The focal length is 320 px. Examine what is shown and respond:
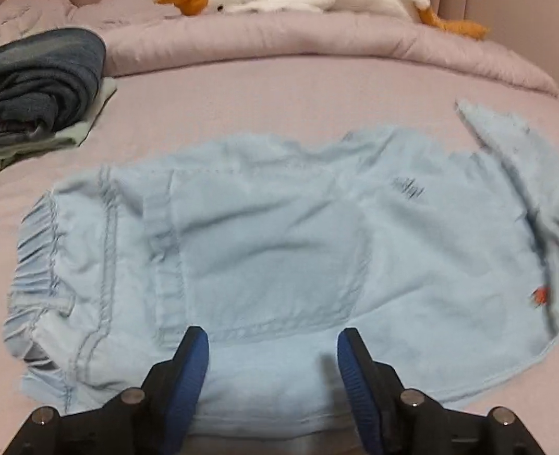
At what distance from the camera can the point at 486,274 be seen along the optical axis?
0.155 metres

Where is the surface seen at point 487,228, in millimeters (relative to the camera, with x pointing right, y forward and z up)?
(135, 177, 2)

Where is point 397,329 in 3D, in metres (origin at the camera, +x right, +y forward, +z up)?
(0.054, 0.135, -0.046)

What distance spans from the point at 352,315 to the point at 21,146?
1.121 feet

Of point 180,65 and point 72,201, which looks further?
point 180,65

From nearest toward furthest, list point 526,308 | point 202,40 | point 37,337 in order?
point 37,337 → point 526,308 → point 202,40

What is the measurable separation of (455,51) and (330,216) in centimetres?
66.2

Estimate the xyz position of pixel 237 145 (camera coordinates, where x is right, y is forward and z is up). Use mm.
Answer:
(-27, 200, 53)

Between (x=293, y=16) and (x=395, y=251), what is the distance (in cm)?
51.4

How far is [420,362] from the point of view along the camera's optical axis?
0.406 ft

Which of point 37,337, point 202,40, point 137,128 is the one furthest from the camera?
point 202,40

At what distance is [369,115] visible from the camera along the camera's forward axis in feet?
1.111

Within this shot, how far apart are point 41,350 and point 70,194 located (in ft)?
0.301

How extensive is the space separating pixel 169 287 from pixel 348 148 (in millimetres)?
154

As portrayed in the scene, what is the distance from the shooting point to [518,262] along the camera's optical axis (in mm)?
161

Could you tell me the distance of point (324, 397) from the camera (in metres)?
0.111

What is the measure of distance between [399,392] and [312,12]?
2.116ft

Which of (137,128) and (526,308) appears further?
(137,128)

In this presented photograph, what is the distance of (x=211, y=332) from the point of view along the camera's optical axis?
0.131 meters

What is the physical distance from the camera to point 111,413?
6.2cm

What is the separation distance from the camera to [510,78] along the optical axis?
59.8cm

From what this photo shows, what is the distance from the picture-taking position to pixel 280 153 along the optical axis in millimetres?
199

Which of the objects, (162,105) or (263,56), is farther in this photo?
(263,56)
